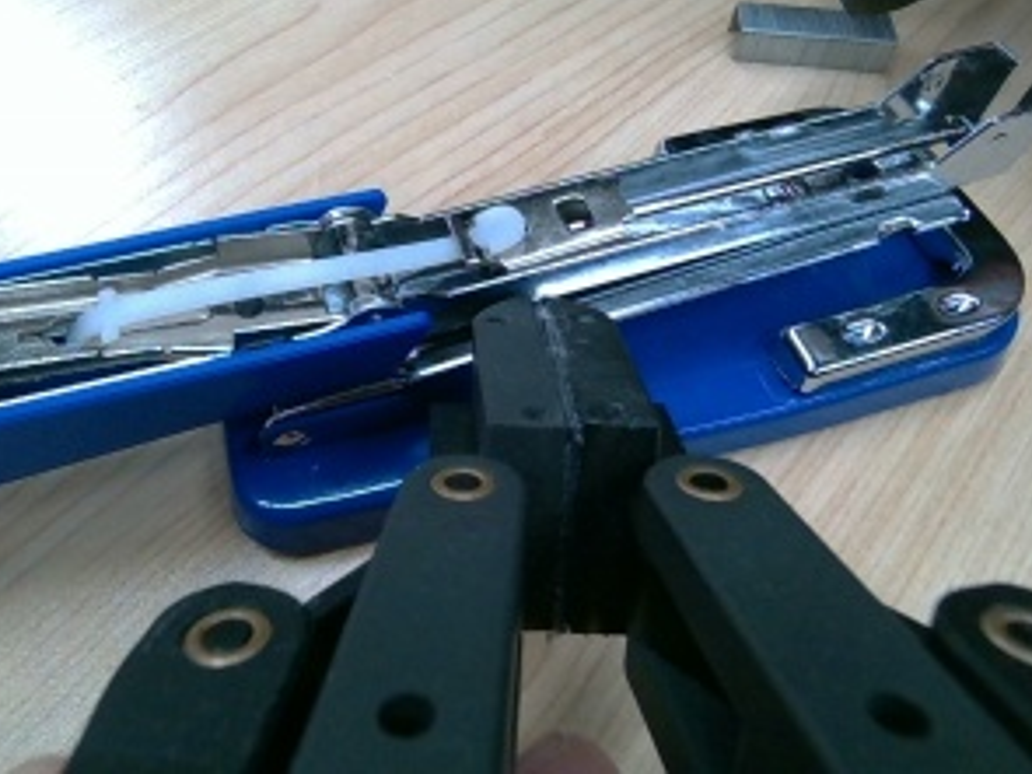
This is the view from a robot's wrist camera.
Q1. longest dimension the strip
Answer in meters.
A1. 0.04 meters

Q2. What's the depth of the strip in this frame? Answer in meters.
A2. 0.17 meters

